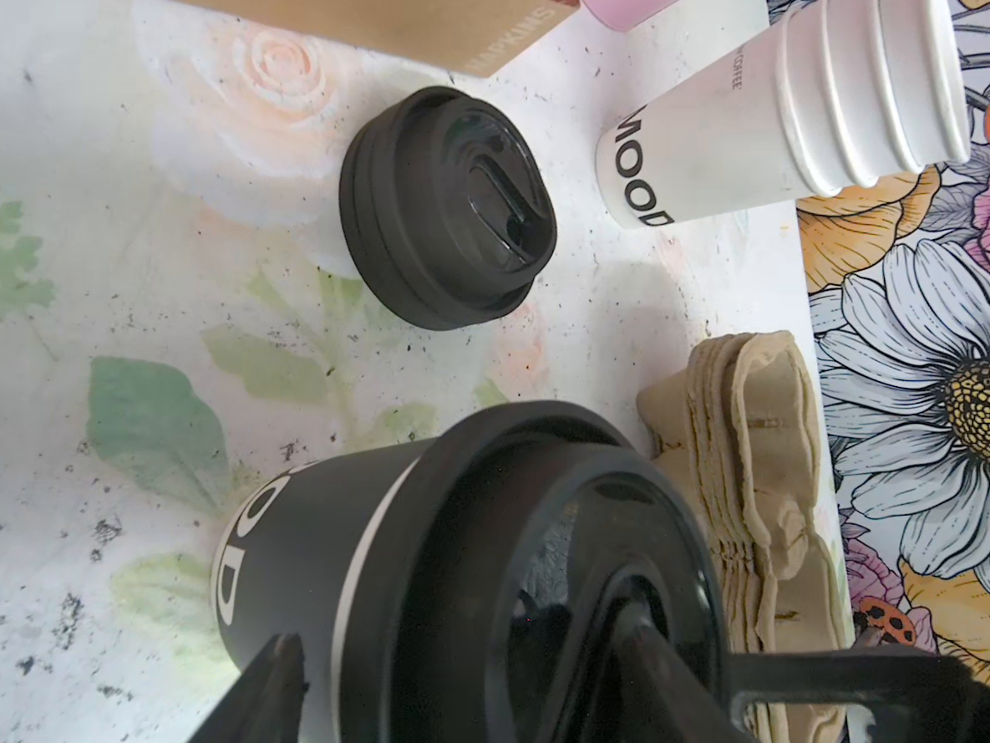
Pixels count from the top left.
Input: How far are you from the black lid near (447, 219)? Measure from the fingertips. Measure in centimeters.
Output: Close to 13.8 cm.
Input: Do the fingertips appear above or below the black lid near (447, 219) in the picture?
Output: In the picture, the fingertips are below the black lid near (447, 219).
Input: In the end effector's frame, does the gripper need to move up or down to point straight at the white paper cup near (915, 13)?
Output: In gripper coordinates, pointing straight at the white paper cup near (915, 13) requires the gripper to move up.
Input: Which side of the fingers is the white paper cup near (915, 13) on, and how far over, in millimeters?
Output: For the white paper cup near (915, 13): 177 mm to the right.
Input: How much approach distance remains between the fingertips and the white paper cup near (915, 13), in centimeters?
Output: Approx. 19.1 cm.
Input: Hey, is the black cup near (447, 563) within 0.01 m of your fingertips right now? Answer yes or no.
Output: No.
